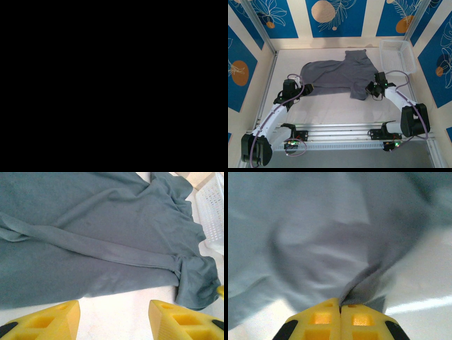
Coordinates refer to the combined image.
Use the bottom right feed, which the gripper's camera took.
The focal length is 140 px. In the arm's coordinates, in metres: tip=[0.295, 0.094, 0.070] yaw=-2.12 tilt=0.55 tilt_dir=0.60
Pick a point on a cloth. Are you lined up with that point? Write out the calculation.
Cloth: pixel (368, 280)
Where the gripper would land: (364, 280)
Error right in the image ≈ 0.007 m
Error up in the image ≈ 0.007 m
Image right, in the arm's axes = (cos(yaw), sin(yaw)) = (cos(-2.12), sin(-2.12)) = (-0.522, -0.853)
Image up, in the arm's axes = (-sin(yaw), cos(yaw)) = (0.853, -0.522)
Move = error right × image right + error up × image up = 0.007 × (-0.522, -0.853) + 0.007 × (0.853, -0.522) = (0.002, -0.010) m
New position = tip + move = (0.295, 0.094) + (0.002, -0.010) = (0.297, 0.084) m
Distance to move = √(0.002² + (-0.010)²) = 0.010 m
Lined up (within 0.02 m)? 0.010 < 0.02, so yes
